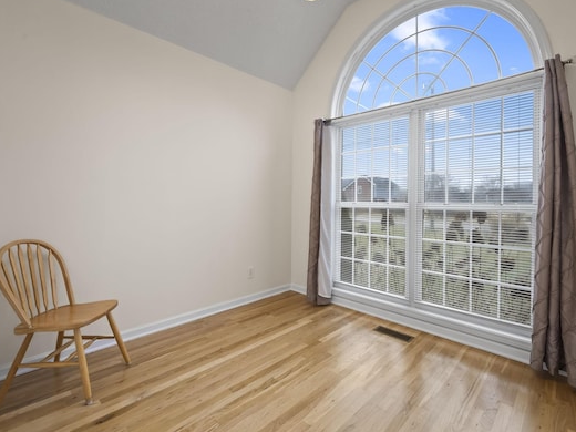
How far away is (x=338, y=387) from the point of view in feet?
6.05

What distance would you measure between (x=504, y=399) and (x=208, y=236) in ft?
8.63

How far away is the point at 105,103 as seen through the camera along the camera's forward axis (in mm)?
2328

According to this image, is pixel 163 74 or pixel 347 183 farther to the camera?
pixel 347 183

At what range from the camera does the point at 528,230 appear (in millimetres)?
2085

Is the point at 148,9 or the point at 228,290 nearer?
the point at 148,9

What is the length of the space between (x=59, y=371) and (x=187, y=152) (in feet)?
6.33

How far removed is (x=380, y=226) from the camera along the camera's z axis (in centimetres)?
298

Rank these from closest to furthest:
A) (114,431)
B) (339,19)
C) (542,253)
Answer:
(114,431), (542,253), (339,19)

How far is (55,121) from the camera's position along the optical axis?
2119 millimetres

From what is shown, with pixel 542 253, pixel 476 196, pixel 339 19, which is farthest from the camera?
pixel 339 19

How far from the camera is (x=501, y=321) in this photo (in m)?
2.22

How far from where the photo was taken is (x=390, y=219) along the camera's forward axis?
9.49 feet

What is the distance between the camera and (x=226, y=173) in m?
3.11

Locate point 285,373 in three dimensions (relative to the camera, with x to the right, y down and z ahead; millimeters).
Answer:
(-12, 1074, 1993)

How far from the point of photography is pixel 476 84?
2.24 meters

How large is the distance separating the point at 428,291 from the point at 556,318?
96cm

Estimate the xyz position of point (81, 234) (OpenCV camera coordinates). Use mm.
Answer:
(-1560, 135, 2259)

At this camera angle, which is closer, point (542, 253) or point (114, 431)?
point (114, 431)

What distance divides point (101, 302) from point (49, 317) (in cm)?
29

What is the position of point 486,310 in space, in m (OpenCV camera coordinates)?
(1.63, 0.77, 2.30)

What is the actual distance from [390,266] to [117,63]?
306 cm

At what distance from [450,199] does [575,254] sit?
92cm
